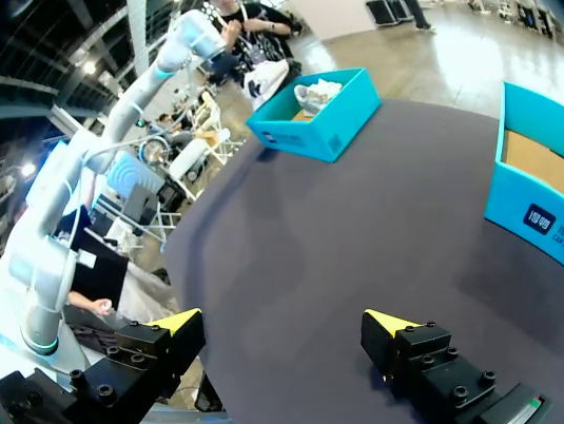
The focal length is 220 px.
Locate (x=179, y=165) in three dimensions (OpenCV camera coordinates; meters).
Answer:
(-0.918, -0.439, 1.827)

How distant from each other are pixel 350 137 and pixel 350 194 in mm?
202

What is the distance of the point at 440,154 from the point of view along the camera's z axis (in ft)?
1.332

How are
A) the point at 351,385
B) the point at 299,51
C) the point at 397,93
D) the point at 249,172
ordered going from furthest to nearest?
the point at 299,51, the point at 397,93, the point at 249,172, the point at 351,385

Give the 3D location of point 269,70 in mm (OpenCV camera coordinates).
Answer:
(-33, -376, 500)

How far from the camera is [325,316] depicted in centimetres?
37.0

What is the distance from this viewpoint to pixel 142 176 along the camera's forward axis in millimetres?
2825

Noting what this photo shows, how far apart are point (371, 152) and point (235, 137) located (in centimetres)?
323.5

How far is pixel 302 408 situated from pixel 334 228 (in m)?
0.376

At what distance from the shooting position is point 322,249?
0.460m

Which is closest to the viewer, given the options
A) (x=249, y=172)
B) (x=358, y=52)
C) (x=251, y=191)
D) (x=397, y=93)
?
(x=251, y=191)

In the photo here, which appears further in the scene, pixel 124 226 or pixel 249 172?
pixel 124 226

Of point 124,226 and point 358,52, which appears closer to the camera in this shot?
point 358,52

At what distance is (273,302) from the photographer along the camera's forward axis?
1.486 feet

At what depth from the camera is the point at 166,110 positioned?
4969 millimetres

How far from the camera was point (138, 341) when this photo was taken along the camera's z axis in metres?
0.059

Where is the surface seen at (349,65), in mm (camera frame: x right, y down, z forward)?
(1038, -2328, 2832)

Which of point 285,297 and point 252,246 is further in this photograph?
point 252,246

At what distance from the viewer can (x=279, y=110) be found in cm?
83.3

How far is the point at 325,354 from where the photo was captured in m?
0.326

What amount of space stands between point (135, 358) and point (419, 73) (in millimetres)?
3015

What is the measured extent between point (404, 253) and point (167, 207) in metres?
3.599

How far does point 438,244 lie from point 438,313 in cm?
12.3
